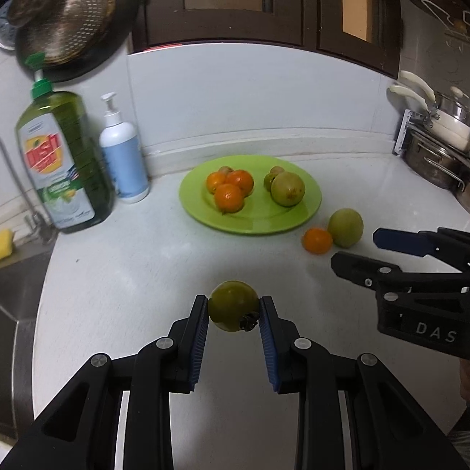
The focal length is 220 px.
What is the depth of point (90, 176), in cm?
26.6
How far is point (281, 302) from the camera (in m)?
0.219
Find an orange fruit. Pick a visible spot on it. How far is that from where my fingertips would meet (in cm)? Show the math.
Where the fingertips would meet: at (232, 303), depth ≈ 13.1 cm
Orange fruit: at (317, 240), depth ≈ 24.7 cm
Ahead = object depth − fingertip depth = 24.7 − 13.1 = 11.6 cm
Right of the fingertips ≈ 9.9 cm
Down from the fingertips ≈ -4.1 cm
Total distance = √(ahead² + right² + down²) = √(11.6² + 9.9² + (-4.1)²) = 15.8 cm
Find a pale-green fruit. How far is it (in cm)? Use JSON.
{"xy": [345, 224], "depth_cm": 24.9}
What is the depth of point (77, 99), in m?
0.204
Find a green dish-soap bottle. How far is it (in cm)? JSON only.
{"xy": [59, 152], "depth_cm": 20.8}
